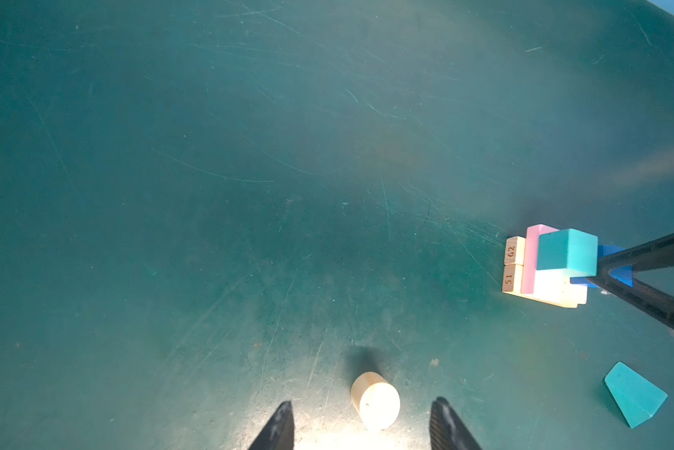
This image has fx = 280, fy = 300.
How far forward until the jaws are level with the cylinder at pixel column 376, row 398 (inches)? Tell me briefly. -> Approx. 2.7 inches.
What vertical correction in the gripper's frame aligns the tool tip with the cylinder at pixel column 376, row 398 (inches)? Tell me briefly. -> Move the gripper 3.4 inches down.
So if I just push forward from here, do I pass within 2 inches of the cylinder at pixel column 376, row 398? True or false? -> false
